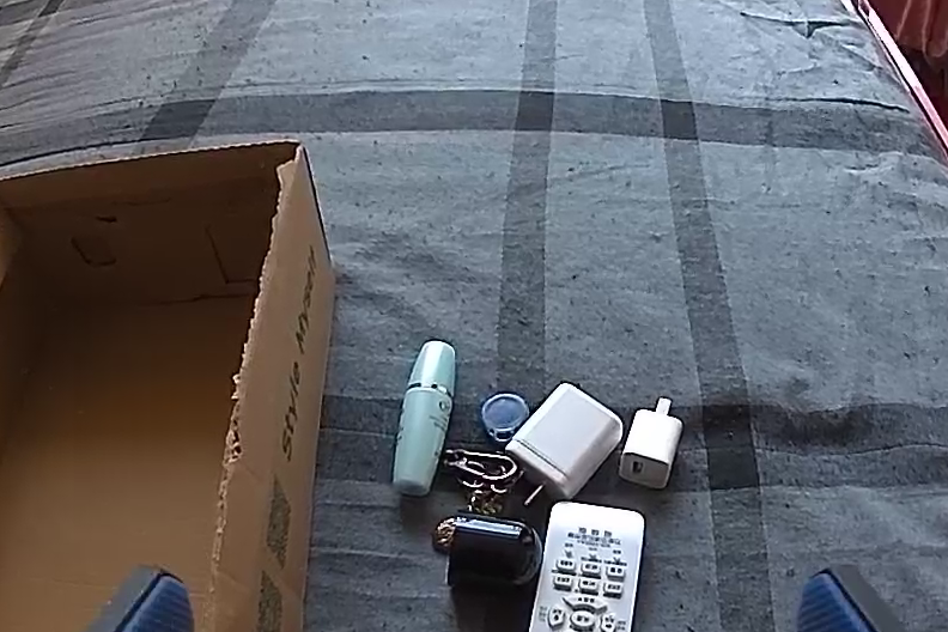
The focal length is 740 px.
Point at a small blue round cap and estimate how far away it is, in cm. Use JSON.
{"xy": [504, 417], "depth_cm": 40.0}
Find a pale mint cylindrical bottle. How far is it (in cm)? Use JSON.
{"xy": [423, 417], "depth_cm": 38.3}
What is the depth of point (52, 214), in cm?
38.8
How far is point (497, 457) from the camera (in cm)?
38.2
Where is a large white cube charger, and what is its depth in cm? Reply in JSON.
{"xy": [570, 441], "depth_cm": 37.2}
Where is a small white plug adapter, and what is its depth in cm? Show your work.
Location: (650, 449)
Edges: (639, 485), (664, 398)
Apparent span = sqrt((664 - 639)^2 + (485 - 398)^2) = 91 px
True span ≈ 4.9 cm
Depth = focal length * true span / apparent span = 740 * 4.9 / 91 = 39.8 cm
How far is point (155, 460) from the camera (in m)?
0.385
